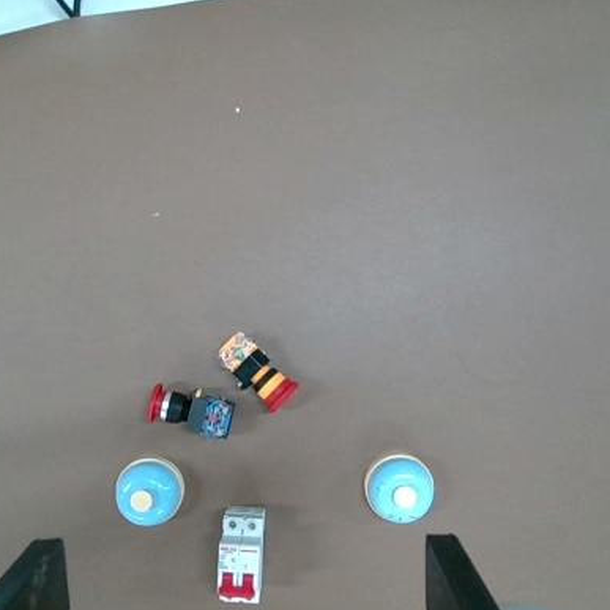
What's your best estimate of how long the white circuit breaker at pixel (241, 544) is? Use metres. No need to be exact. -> About 0.08 m.
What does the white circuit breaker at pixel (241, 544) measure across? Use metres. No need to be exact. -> About 0.04 m.
